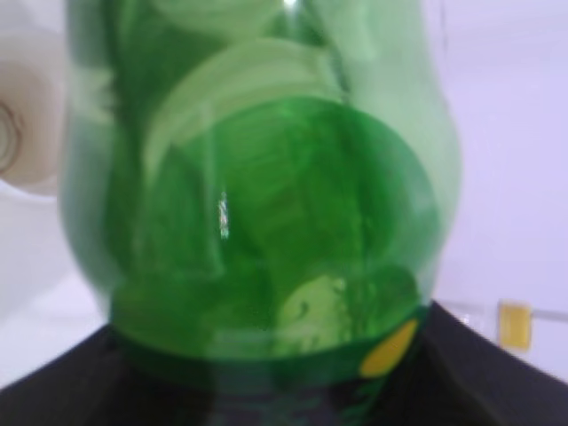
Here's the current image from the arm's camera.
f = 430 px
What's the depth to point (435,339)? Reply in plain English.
7.8 centimetres from the camera.

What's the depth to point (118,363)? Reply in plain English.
7.2 centimetres from the camera.

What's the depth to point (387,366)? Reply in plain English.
10.0 centimetres from the camera.

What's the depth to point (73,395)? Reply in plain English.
6.2 centimetres from the camera.

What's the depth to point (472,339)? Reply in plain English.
7.9 centimetres from the camera.

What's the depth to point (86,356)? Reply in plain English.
7.4 centimetres from the camera.

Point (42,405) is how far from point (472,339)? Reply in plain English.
Close to 6.9 centimetres.

